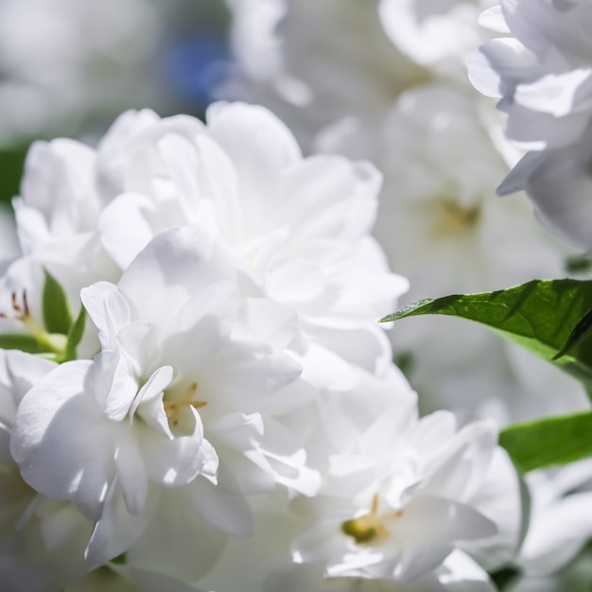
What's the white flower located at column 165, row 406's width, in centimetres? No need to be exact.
4 centimetres or so.
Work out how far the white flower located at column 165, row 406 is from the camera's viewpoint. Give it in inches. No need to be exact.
Somewhere near 7 inches.
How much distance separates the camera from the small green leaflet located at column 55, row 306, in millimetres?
I'd say 192 millimetres.
